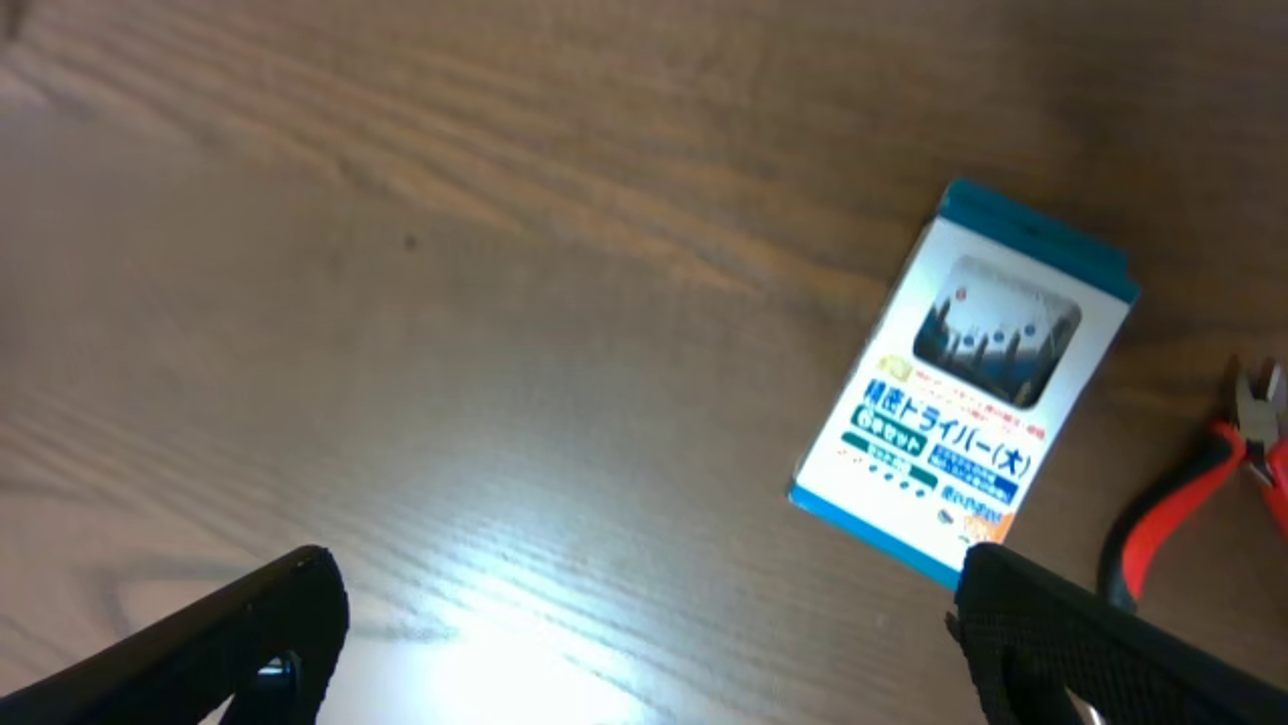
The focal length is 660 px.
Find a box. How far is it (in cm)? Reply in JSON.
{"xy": [1013, 299], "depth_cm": 24.3}
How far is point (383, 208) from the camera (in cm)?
30.3
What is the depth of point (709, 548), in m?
0.273
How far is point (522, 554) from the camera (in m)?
0.284
